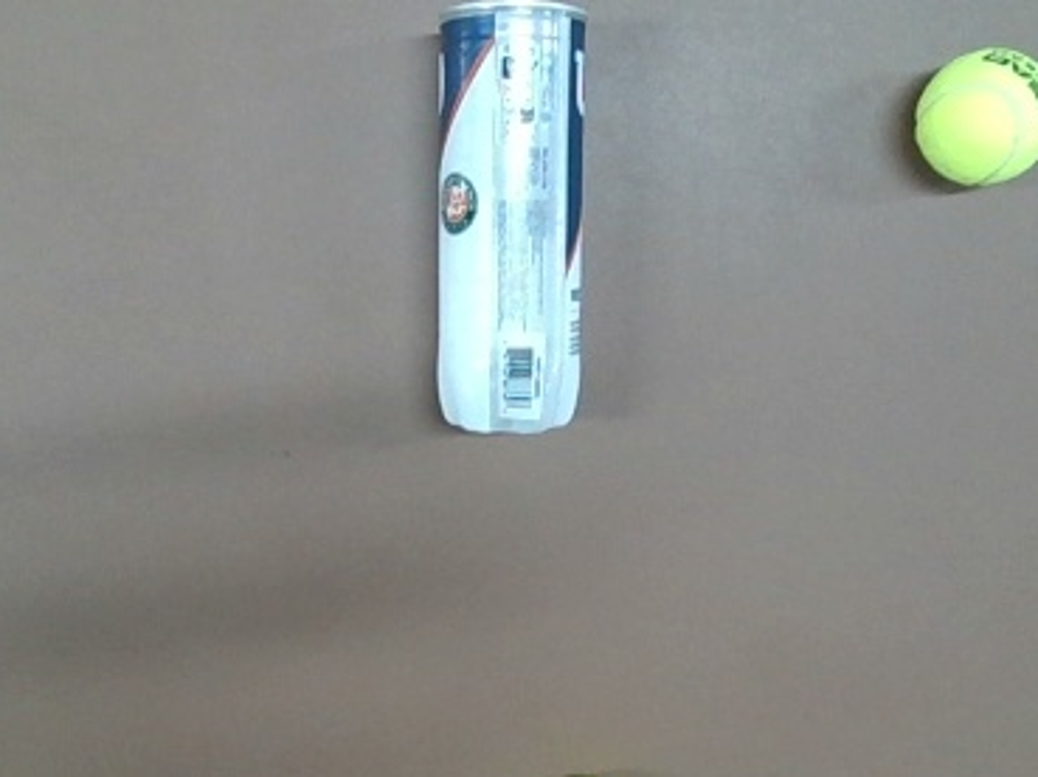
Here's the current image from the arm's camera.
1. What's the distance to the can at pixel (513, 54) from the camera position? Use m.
About 0.507 m.
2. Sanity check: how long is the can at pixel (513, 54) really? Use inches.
About 8.0 in.
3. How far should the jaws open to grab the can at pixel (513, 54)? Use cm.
About 6.9 cm.
